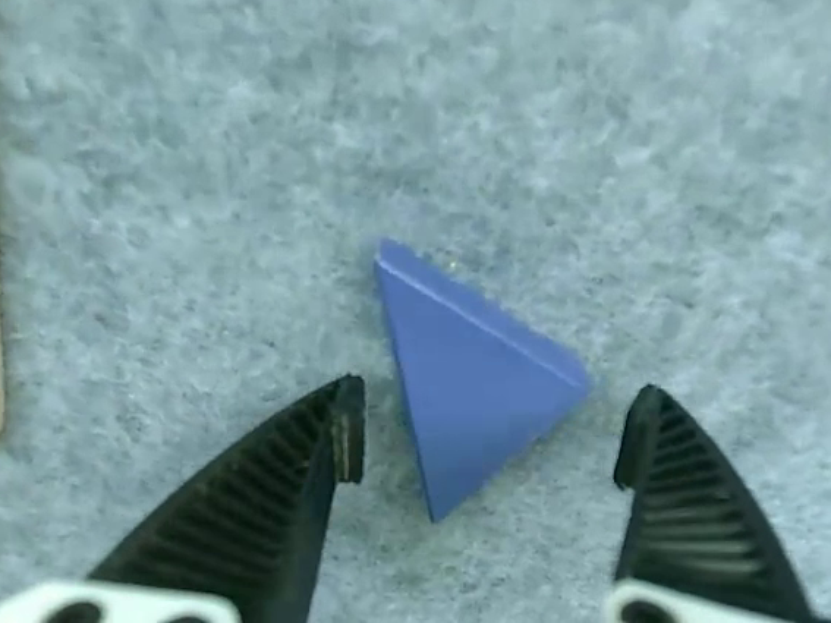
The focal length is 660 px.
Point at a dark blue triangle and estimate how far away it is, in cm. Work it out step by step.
Location: (487, 384)
Endpoints: (401, 382), (562, 347)
Apparent span = sqrt((562 - 401)**2 + (382 - 347)**2) = 165 px
Actual span ~ 3.1 cm
Depth = focal length * actual span / apparent span = 660 * 3.1 / 165 = 12.4 cm
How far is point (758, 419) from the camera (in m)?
0.132
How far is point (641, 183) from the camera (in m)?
0.108
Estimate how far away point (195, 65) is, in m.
0.100
